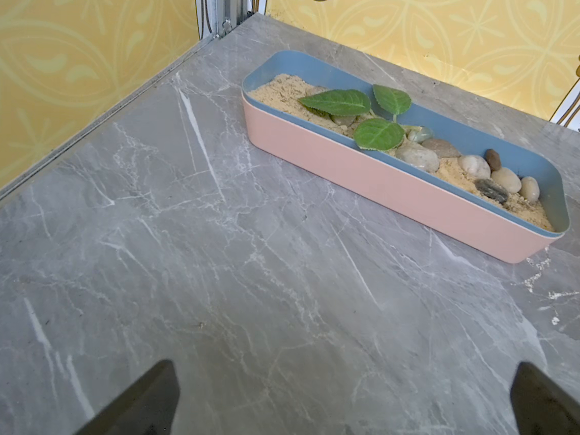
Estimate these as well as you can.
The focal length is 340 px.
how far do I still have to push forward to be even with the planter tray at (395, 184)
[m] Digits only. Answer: 0.166
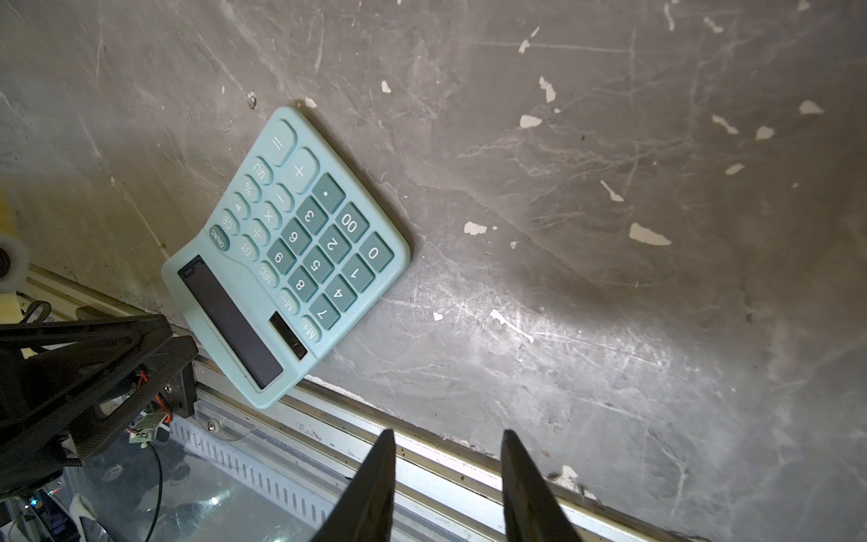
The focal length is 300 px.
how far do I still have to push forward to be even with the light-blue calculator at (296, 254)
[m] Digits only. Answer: 0.112
